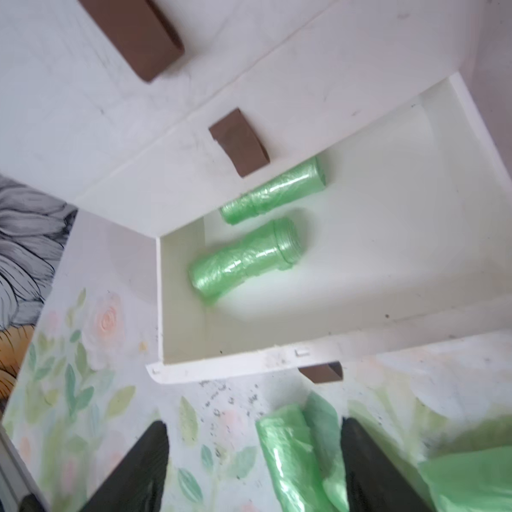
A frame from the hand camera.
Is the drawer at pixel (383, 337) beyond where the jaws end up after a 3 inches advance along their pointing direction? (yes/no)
no
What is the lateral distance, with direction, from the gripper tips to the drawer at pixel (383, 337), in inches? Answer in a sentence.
That's 2.7 inches to the right.
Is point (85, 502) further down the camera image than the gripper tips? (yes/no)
Yes.
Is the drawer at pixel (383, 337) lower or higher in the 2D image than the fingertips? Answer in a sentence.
In the 2D image, the drawer at pixel (383, 337) appears higher than the fingertips.
